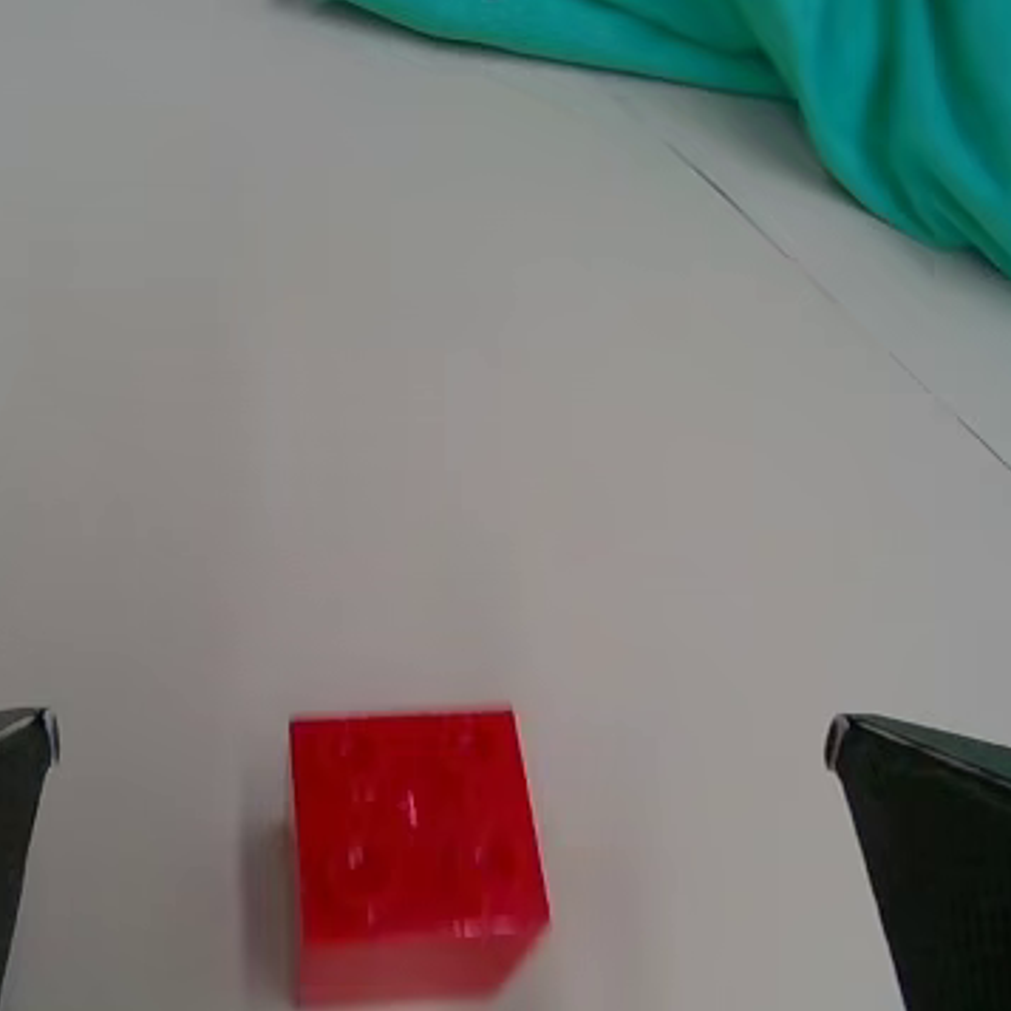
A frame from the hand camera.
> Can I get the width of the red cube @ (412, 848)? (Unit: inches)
1.2
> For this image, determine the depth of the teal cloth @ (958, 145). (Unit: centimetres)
28.0
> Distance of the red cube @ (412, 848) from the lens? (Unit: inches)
5.3
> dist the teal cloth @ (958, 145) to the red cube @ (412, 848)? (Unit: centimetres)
25.6
